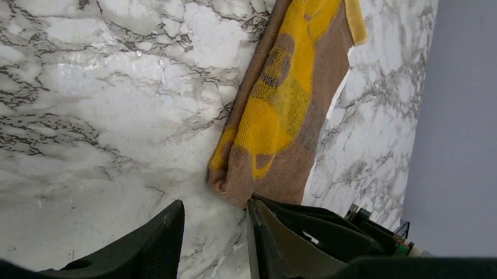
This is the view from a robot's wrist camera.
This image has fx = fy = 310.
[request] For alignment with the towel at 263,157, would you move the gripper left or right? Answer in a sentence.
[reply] With the gripper as reference, the towel at 263,157 sits to the right.
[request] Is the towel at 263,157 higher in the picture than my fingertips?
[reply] Yes.
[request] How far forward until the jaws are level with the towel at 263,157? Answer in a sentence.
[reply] Depth-wise, along the approach, the towel at 263,157 lies in front of the fingers by 9.7 cm.
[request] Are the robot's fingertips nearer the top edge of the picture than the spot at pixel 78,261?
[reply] Yes.
